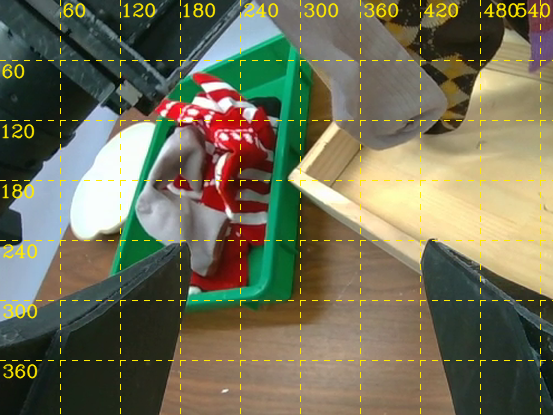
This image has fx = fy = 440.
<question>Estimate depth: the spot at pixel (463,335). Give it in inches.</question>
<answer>Around 4.2 in</answer>
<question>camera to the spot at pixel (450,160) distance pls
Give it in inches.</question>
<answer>Around 16.5 in</answer>
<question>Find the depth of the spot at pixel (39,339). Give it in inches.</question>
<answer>Around 2.8 in</answer>
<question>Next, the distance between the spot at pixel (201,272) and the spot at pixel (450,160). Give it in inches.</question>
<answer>Around 11.2 in</answer>
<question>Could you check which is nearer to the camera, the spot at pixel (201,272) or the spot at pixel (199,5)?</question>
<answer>The spot at pixel (199,5)</answer>
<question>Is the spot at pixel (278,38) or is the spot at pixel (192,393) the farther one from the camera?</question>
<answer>The spot at pixel (278,38)</answer>
